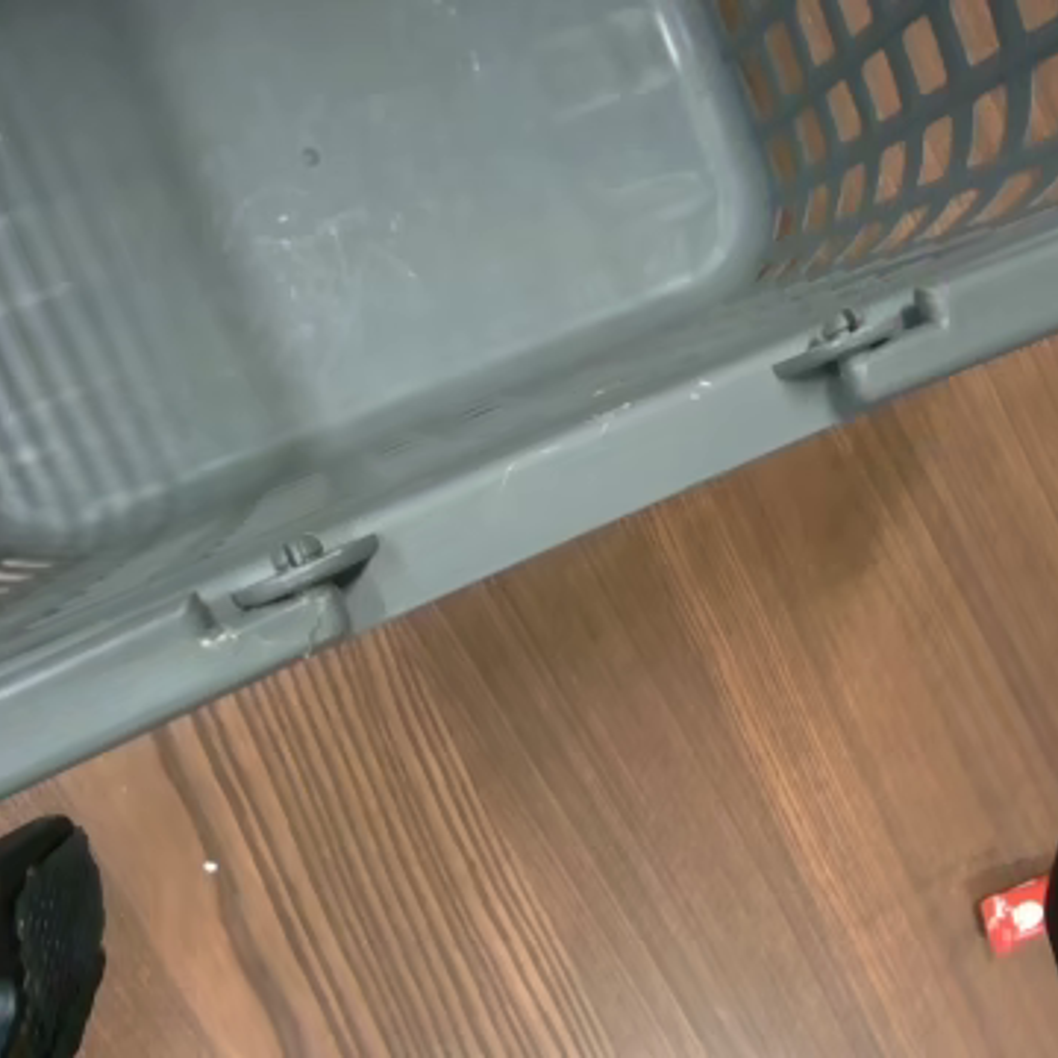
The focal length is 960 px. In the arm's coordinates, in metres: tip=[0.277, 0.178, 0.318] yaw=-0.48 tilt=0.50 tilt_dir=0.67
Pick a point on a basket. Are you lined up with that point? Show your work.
Basket: pixel (192, 312)
Spot straight below the gripper: (408, 601)
Offset right in the image ≈ -0.087 m
Offset up in the image ≈ 0.118 m
Image right, in the arm's axes = (cos(yaw), sin(yaw)) = (cos(-0.48), sin(-0.48)) = (0.887, -0.462)
Image up, in the arm's axes = (-sin(yaw), cos(yaw)) = (0.462, 0.887)
Move = offset right × image right + offset up × image up = -0.087 × (0.887, -0.462) + 0.118 × (0.462, 0.887) = (-0.023, 0.145) m
Goal = tip + move = (0.277, 0.178) + (-0.023, 0.145) = (0.254, 0.323) m
Distance to move = √((-0.023)² + 0.145²) = 0.147 m
Lined up (within 0.02 m)? 0.147 ≥ 0.02, so no
